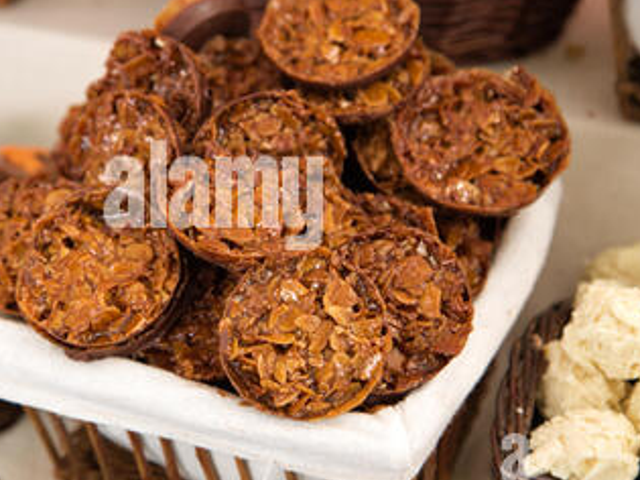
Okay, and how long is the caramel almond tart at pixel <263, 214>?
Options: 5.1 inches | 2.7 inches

2.7 inches

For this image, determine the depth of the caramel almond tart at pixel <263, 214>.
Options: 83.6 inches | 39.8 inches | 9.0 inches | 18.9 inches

18.9 inches

